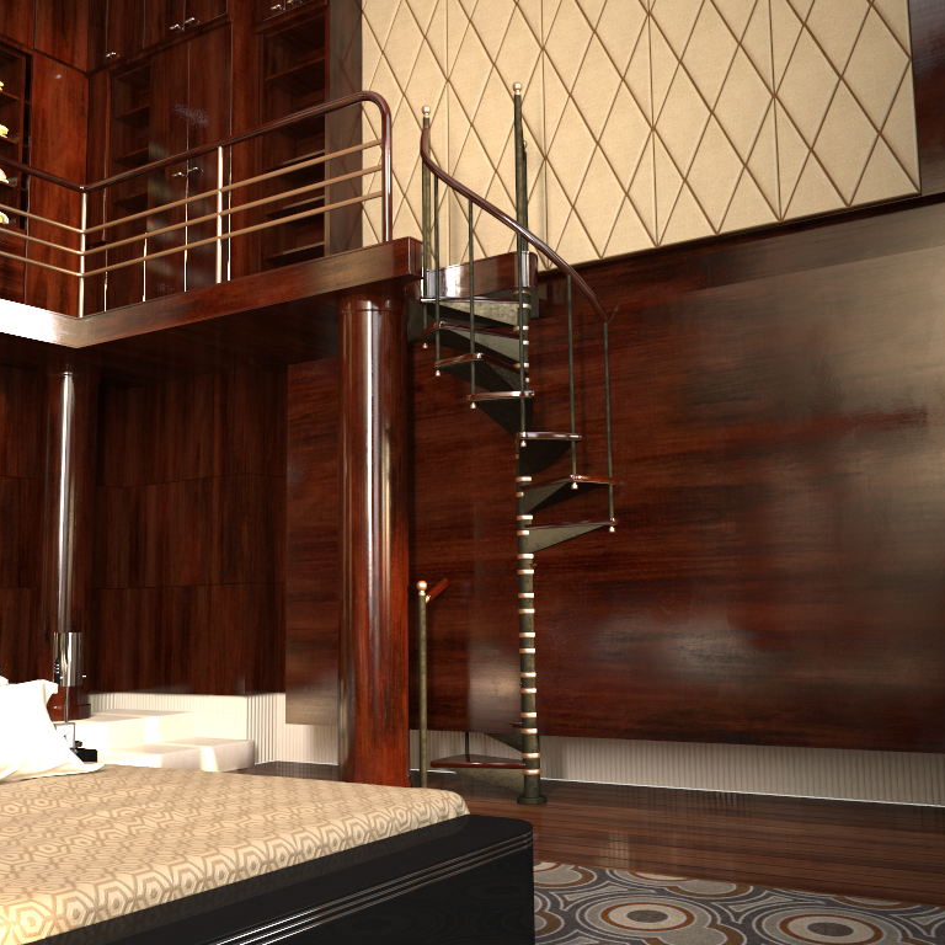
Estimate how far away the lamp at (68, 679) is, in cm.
372.8
